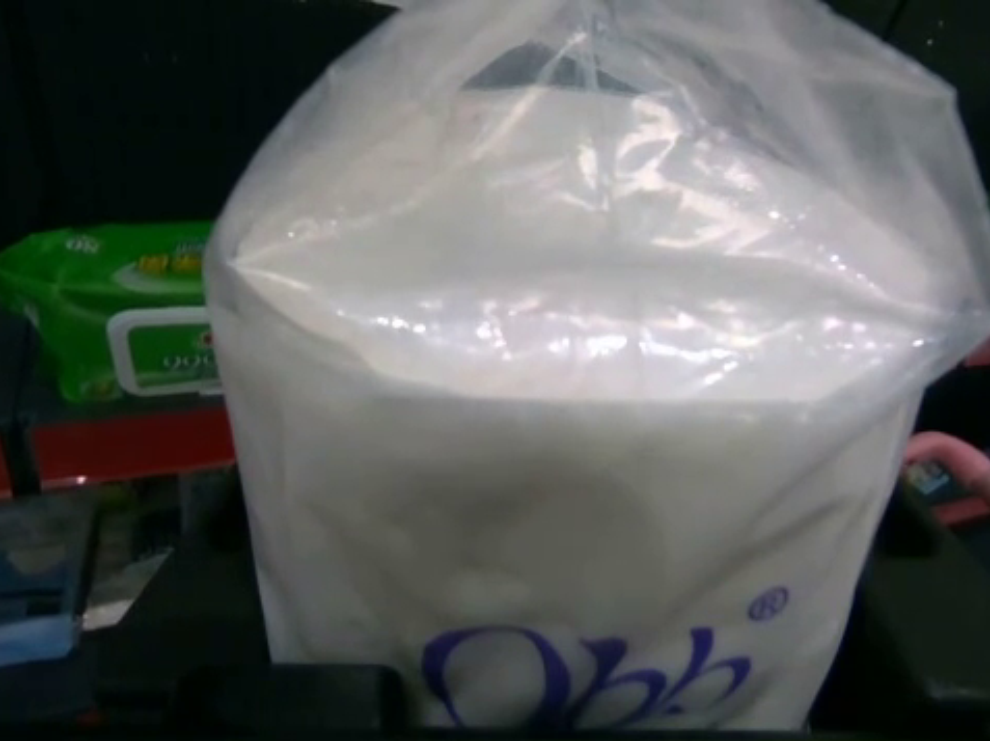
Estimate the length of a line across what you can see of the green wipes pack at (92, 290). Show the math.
Physical size ≈ 9.7 cm
Endpoints: (88, 228), (101, 400)
Size in the image = √((101 - 88)² + (400 - 228)²) = 172 px
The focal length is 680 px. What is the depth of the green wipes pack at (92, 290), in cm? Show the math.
Distance from the camera = focal length × physical size / size in the image = 680 × 9.7 / 172 = 38.3 cm
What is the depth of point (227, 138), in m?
0.588
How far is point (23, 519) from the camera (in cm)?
70.0
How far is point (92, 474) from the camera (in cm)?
40.5
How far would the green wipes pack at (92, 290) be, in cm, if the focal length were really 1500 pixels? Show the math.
Distance from the camera = focal length × physical size / size in the image = 1500 × 9.7 / 172 = 84.6 cm
